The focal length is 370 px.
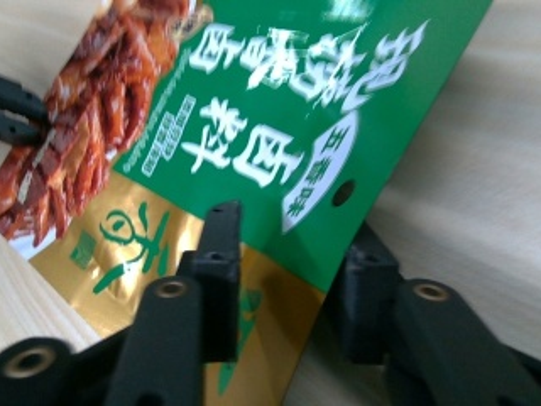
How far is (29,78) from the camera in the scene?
0.241m

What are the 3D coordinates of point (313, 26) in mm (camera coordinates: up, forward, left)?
(67, 140, -16)

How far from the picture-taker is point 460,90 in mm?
125

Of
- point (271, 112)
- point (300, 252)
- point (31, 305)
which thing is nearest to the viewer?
point (300, 252)

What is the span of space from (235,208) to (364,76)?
5.9 cm

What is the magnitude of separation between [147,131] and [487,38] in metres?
0.133

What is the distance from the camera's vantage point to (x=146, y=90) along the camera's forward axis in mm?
168

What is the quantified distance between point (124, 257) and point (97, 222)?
0.024 metres

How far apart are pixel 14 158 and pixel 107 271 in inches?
4.41

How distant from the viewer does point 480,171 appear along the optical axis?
0.114 metres

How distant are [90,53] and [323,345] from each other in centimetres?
19.9

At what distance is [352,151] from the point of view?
10.5cm

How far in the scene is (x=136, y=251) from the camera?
0.476 ft

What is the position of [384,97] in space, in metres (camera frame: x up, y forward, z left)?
(0.029, 0.105, -0.032)

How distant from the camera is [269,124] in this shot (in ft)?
0.438

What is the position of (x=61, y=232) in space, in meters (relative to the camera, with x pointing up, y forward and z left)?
(-0.014, 0.166, 0.098)

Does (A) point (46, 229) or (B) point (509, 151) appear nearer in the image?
(B) point (509, 151)

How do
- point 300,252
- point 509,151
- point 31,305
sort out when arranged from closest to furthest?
point 300,252 → point 509,151 → point 31,305

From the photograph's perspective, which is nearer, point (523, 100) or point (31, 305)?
point (523, 100)

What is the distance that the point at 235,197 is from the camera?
132 mm

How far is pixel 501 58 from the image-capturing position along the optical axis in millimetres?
124

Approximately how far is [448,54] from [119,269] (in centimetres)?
13.4
